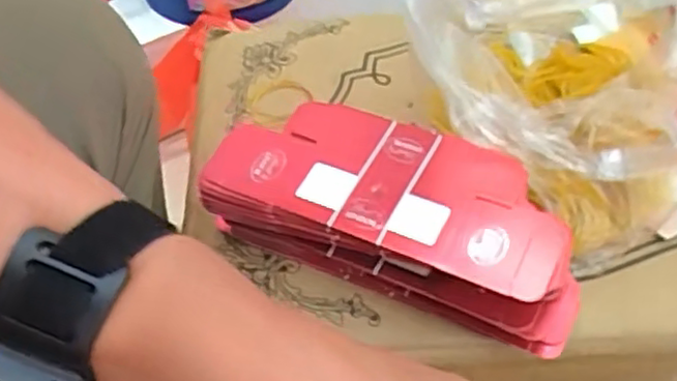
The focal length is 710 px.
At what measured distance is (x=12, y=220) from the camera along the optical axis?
0.749ft

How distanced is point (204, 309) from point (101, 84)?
0.582 feet

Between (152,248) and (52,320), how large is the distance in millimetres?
37

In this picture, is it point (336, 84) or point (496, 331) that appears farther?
point (336, 84)

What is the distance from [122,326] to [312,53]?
0.326 m

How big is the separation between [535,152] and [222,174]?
16.4 cm

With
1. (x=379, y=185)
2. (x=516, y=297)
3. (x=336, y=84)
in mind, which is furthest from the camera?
(x=336, y=84)

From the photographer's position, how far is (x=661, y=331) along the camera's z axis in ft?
1.218

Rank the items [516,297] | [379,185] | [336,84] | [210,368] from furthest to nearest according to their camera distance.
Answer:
[336,84] > [379,185] > [516,297] > [210,368]

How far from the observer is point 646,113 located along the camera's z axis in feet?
1.247

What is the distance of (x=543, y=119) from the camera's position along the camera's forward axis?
0.382m

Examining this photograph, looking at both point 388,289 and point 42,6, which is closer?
point 42,6

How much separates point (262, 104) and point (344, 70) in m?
0.061

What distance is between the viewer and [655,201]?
15.11 inches

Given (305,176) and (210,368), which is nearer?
(210,368)

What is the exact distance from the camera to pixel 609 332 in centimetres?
37.1

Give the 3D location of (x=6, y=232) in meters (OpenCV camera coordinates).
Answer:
(-0.106, 0.013, 0.228)

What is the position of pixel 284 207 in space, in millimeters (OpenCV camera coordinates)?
(-28, 9, 366)

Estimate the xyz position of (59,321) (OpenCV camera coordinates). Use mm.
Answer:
(-86, 40, 219)

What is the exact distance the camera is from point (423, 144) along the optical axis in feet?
1.244

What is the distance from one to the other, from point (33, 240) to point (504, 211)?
0.713ft

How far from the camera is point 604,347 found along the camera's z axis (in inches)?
14.66

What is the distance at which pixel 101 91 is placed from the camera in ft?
1.169
